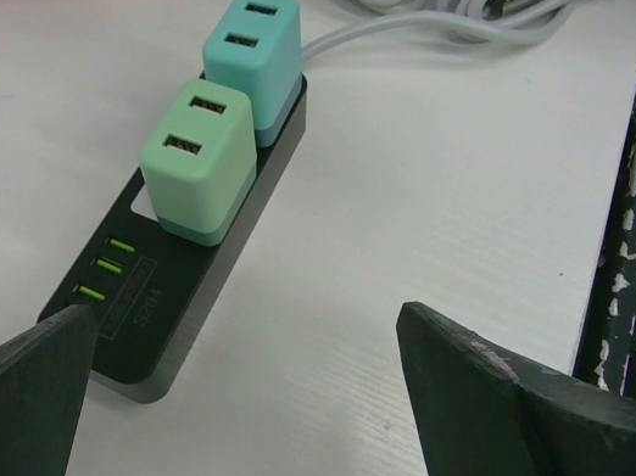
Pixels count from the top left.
To put the black power strip at (146, 276) where the teal plug at (254, 45) is, should it go right or left in the photo?
[A] left
[B] right
[B] right
Choose up or down. In the frame, which way is the black power strip at (146, 276) from the teal plug at (254, 45)?
[A] up
[B] down
[B] down
would the gripper's fingertips end up beyond the teal plug at (254, 45) after going 180 mm forward?
[A] Yes
[B] No
[A] Yes
